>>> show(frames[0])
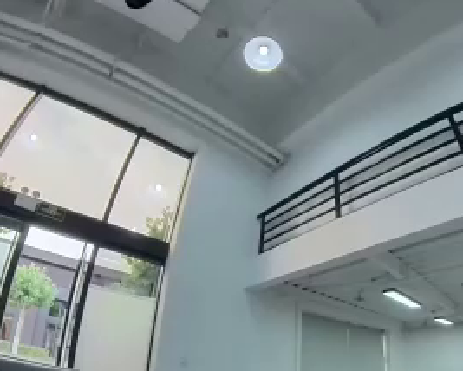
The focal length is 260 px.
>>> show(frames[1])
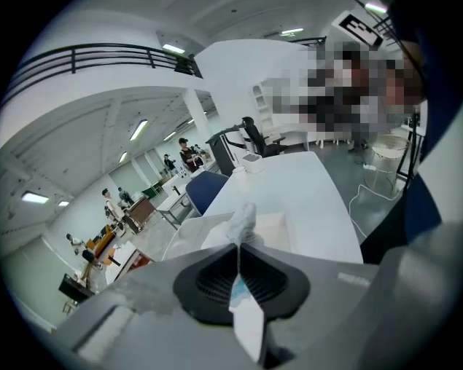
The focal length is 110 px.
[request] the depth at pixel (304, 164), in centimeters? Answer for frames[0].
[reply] Approximately 412 centimetres
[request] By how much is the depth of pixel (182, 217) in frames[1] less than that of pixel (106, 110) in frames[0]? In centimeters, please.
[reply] 256 centimetres
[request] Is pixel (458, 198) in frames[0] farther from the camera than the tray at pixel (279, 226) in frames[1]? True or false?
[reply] True
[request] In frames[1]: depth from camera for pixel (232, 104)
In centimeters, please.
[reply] Approximately 254 centimetres
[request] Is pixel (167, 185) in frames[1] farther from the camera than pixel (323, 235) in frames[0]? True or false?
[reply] True
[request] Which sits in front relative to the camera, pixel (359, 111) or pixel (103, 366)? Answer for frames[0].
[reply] Pixel (103, 366)
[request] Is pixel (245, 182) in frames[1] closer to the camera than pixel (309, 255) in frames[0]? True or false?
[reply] True
